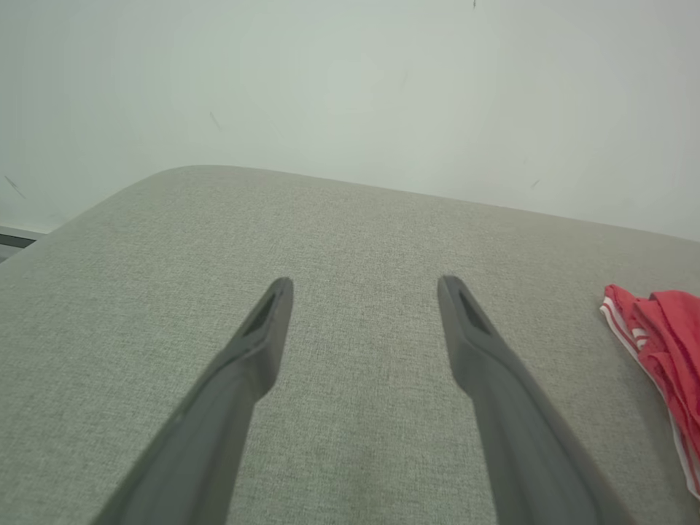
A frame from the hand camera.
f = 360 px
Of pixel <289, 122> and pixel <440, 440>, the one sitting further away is pixel <289, 122>.
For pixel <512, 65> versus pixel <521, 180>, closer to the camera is pixel <512, 65>.
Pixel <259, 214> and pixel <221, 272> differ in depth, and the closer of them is pixel <221, 272>.
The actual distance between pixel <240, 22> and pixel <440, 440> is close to 625 millimetres.
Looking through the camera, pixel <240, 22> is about 544 millimetres away.
